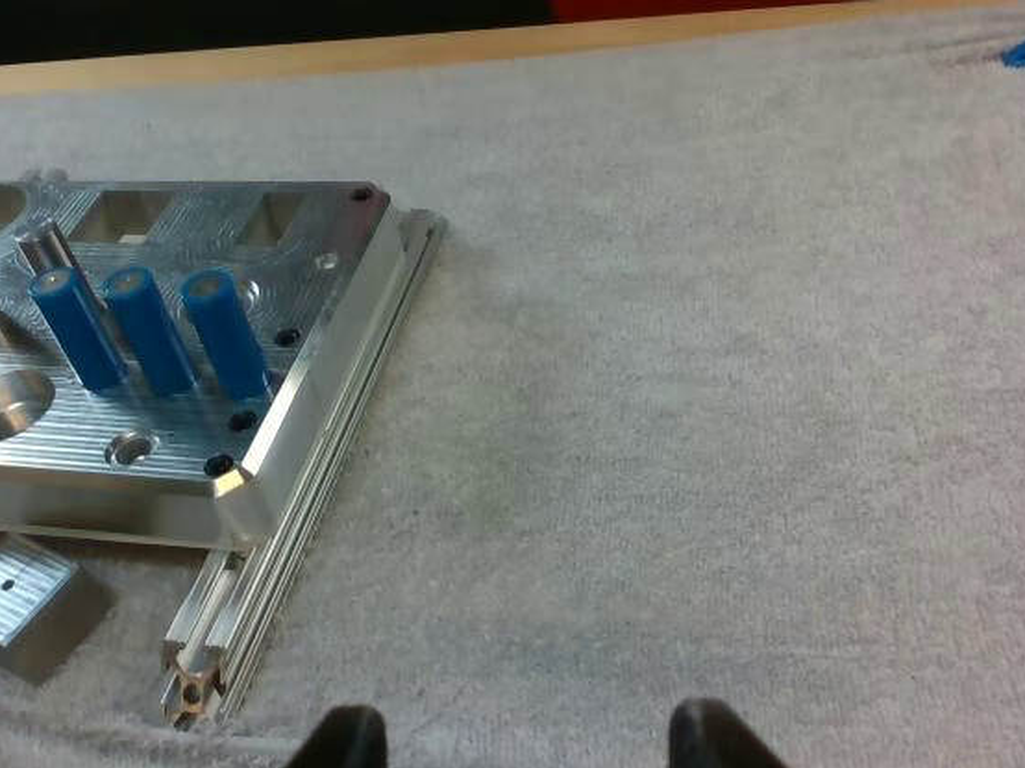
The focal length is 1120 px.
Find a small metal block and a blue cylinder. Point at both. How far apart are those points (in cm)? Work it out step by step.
Small metal block: at (24, 606), depth ≈ 40.2 cm
Blue cylinder: at (58, 291), depth ≈ 39.8 cm
Offset across the image ≈ 11.2 cm
Depth offset = 40.2 - 39.8 = 0.4 cm
Distance = sqrt(offset across the image^2 + depth offset^2) = sqrt(11.2^2 + 0.4^2) = 11.2 cm
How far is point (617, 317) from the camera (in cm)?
50.0
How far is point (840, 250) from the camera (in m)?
0.50
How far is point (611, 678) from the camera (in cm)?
37.4
